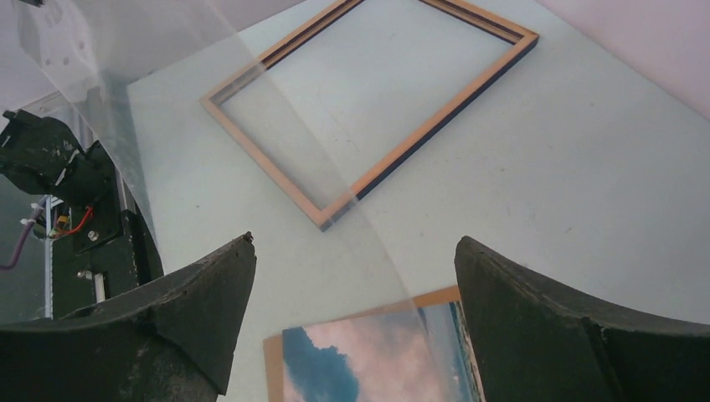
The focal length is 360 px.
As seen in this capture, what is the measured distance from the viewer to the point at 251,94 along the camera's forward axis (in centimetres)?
61.1

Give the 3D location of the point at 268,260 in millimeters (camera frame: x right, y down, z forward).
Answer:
(-114, 75, 459)

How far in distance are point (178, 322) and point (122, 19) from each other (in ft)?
2.62

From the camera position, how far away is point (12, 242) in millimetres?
545

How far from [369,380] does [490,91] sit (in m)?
0.42

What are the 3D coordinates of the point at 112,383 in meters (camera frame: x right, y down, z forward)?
(-0.043, 0.032, 0.062)

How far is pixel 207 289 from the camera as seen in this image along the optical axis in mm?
100

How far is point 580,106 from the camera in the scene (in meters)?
0.49

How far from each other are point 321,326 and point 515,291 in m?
0.34

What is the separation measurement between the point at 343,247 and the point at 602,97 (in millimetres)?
406

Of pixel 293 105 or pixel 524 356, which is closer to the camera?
pixel 524 356

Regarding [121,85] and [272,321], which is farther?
[121,85]

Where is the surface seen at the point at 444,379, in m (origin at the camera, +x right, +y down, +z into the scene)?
(0.086, 0.179, 0.359)

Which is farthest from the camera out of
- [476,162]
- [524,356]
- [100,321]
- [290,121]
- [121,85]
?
[121,85]

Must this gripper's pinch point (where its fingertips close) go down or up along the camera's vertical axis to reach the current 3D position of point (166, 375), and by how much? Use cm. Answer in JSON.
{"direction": "down", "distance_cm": 2.2}

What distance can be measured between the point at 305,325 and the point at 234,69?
18.77 inches

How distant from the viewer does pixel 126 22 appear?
0.67 metres

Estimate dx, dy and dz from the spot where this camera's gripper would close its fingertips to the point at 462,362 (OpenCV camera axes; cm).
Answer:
(10.7, 14.6, 21.4)

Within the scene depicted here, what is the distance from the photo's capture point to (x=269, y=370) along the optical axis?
1.284 ft

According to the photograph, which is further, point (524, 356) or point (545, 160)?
point (545, 160)

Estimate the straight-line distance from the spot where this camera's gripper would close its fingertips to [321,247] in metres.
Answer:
0.31

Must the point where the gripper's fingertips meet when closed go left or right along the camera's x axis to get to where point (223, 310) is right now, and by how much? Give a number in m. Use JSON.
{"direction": "left", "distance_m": 0.040}

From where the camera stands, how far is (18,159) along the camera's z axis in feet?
1.40

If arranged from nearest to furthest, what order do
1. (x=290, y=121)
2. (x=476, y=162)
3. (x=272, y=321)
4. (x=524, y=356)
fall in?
(x=524, y=356) < (x=272, y=321) < (x=476, y=162) < (x=290, y=121)

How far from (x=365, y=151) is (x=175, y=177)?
296mm

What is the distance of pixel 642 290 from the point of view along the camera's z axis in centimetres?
36.9

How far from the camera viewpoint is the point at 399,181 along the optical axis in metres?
0.48
